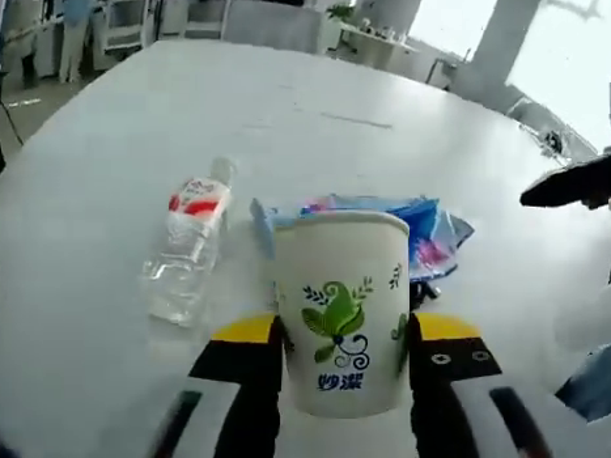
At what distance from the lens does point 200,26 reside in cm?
197.1

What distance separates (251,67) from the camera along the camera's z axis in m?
0.660

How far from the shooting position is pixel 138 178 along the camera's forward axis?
289mm

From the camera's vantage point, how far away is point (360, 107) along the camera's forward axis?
23.17 inches

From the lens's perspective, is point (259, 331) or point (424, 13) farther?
point (424, 13)

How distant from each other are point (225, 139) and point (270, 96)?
8.32 inches

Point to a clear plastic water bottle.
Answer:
[191, 240]

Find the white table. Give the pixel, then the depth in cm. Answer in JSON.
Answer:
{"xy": [310, 106], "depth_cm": 52.5}

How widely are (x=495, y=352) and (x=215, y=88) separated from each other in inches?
25.40

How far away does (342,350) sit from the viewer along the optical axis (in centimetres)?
9.5

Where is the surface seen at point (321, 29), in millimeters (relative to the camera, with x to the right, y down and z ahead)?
(41, -900, 1017)

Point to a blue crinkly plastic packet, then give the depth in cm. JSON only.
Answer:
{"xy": [427, 228], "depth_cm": 23.5}

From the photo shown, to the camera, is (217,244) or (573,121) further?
(573,121)

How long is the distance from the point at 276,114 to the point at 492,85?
9.157 feet

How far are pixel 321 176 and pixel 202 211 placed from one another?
19.6 centimetres

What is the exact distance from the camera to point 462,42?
2.386 metres

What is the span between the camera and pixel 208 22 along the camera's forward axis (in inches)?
77.25

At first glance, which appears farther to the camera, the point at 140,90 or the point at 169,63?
the point at 169,63

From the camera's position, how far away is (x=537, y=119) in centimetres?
163.3

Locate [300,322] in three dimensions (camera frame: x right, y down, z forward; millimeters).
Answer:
(-3, 36, 102)
